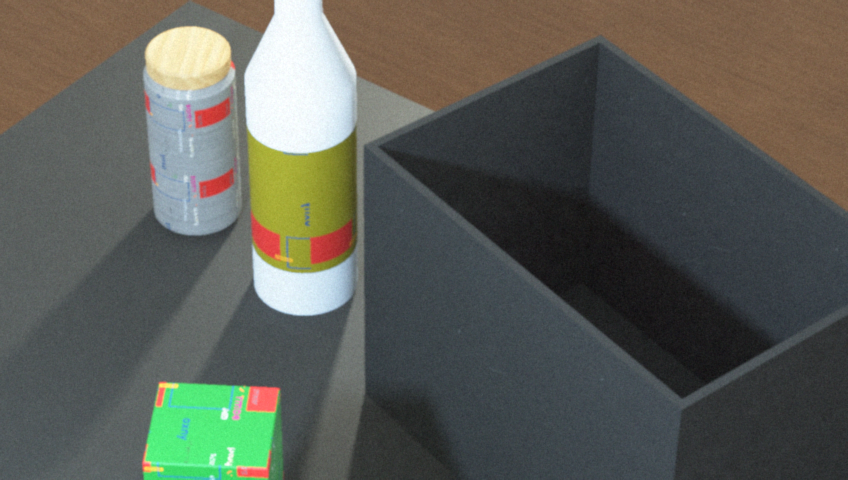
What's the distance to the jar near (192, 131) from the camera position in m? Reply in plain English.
Depth: 1.73 meters.

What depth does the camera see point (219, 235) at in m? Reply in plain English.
1.80 meters.

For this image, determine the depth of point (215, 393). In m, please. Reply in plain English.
Somewhere near 1.36 meters.

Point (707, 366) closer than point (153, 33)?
yep

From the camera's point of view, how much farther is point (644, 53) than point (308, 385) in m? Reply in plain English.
1.60 meters, approximately.

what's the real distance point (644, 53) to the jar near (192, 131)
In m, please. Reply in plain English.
That's roughly 1.63 meters.

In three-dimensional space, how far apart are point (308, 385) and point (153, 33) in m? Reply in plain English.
Approximately 0.44 meters.

